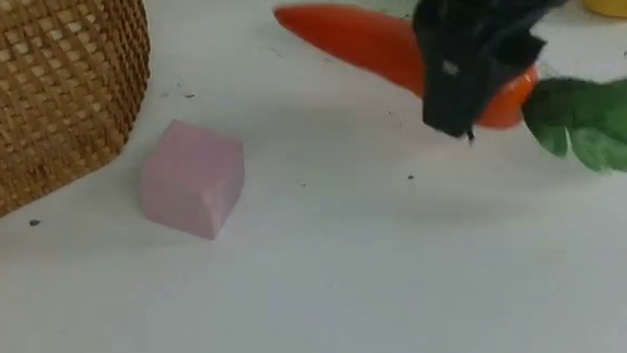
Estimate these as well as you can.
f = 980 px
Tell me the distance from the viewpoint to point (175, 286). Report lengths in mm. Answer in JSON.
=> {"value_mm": 437}
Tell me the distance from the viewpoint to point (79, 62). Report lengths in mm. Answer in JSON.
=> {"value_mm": 422}
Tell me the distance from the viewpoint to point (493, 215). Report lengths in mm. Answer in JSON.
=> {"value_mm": 470}
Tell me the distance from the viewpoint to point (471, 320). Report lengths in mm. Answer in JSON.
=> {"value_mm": 438}
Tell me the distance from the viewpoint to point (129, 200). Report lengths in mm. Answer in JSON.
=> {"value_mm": 465}
